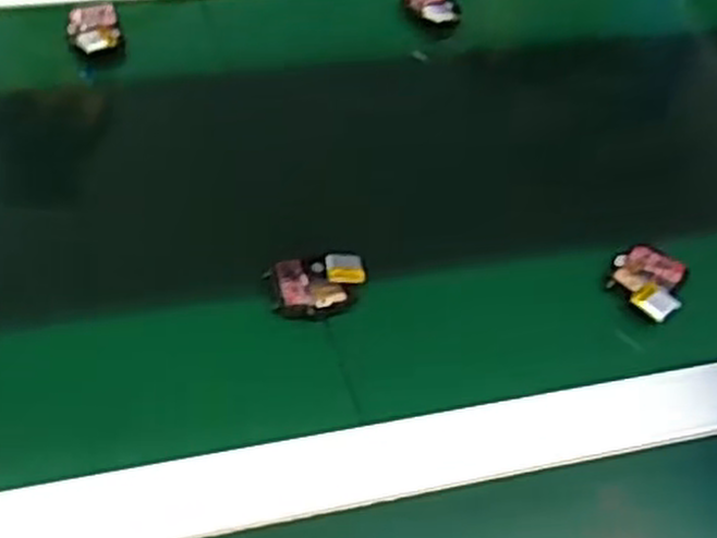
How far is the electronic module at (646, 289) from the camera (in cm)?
50.5
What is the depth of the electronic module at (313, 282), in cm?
48.3
